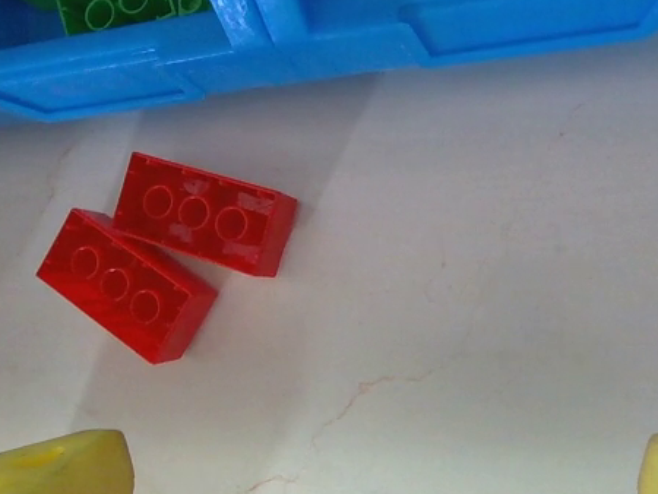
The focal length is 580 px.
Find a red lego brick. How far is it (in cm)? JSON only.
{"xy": [214, 218], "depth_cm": 21.2}
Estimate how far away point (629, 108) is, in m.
0.20
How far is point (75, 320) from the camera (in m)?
0.25
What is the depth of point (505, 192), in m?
0.21
